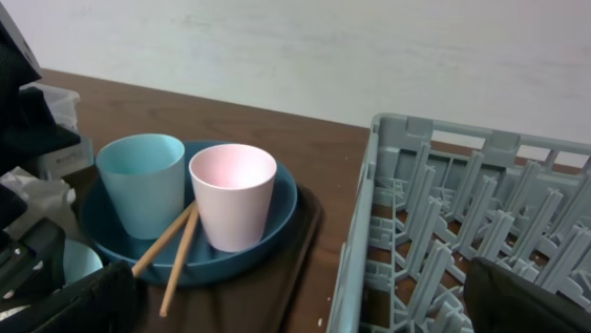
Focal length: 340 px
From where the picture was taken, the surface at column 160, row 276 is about 263 mm away.
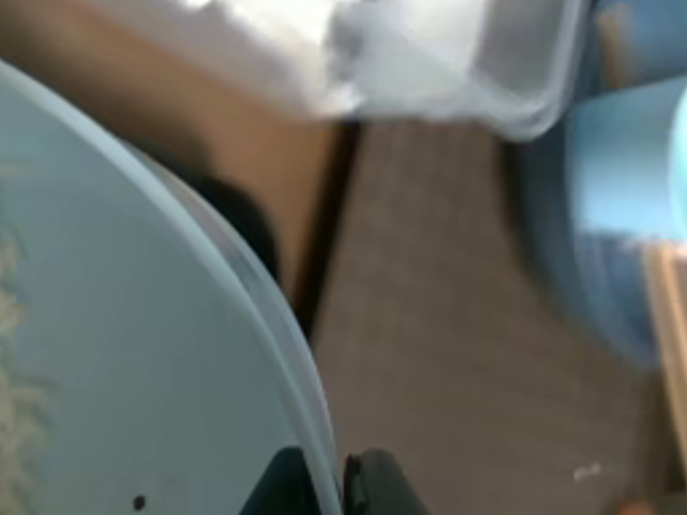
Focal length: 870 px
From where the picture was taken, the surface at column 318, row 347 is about 333 mm away.
